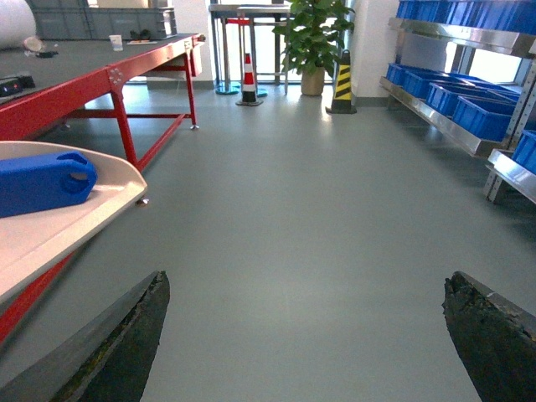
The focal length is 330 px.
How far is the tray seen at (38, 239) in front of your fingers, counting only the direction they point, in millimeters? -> 148
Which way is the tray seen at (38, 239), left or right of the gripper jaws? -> left
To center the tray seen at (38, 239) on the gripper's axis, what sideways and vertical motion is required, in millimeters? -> left 212, then down 94
